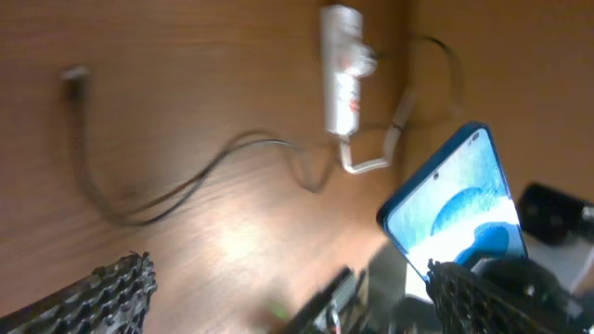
depth to the spot at pixel [136, 300]: 8.7 cm
d_depth(the spot at pixel [236, 121], the spot at pixel [169, 89]): 7.4 cm
Euclidean the spot at pixel [458, 312]–the spot at pixel [169, 89]: 30.2 cm
the spot at pixel [458, 312] camera depth: 8.5 cm
proximity winner the spot at pixel [181, 175] vs the spot at pixel [30, 51]: The spot at pixel [30, 51]
d(the spot at pixel [125, 279], the spot at pixel [136, 300]): 1.0 cm
dist the spot at pixel [236, 121] to the spot at pixel [30, 51]: 19.9 cm
